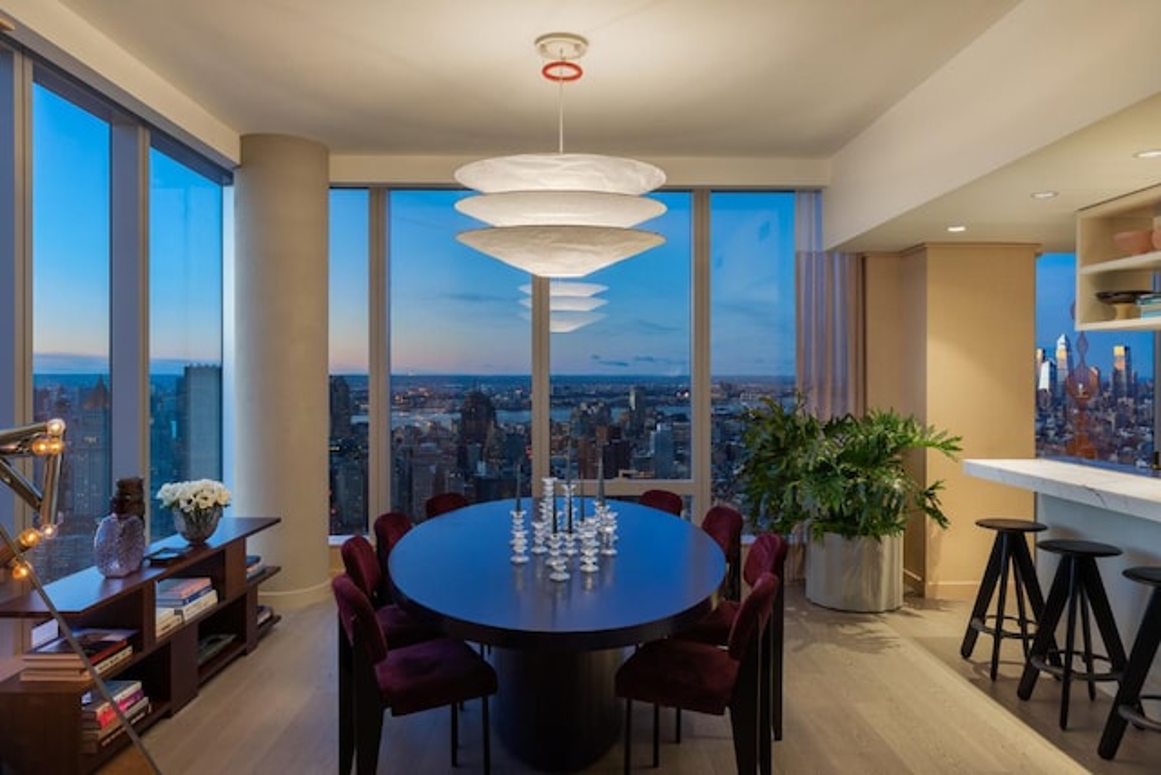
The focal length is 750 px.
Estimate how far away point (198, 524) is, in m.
3.729
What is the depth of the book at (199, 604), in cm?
365.8
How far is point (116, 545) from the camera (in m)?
3.242
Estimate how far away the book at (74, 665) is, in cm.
256.7
